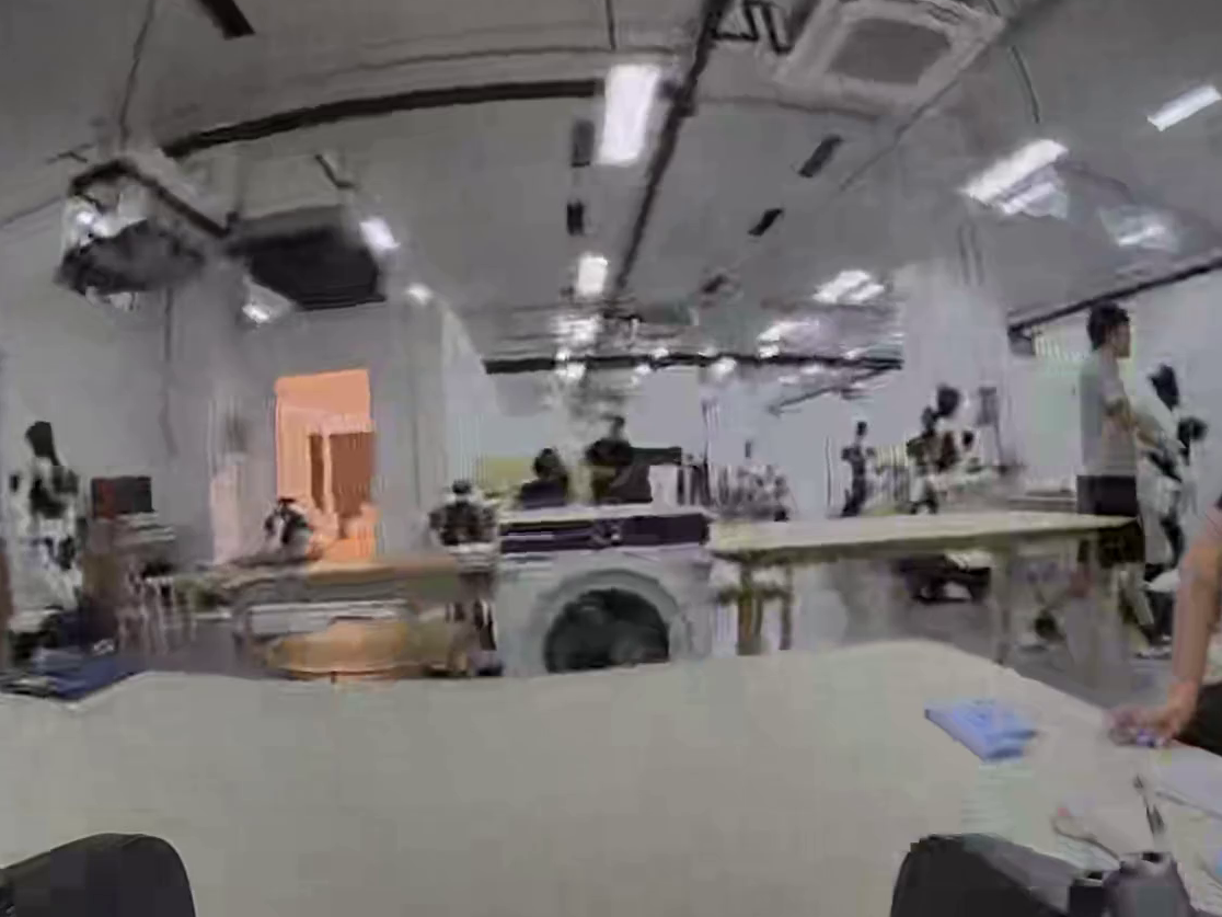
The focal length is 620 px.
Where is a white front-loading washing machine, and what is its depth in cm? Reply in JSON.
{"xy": [595, 585], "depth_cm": 165.0}
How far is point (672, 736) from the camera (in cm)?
82.1
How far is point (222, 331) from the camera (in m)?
5.887
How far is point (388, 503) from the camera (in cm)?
653.2
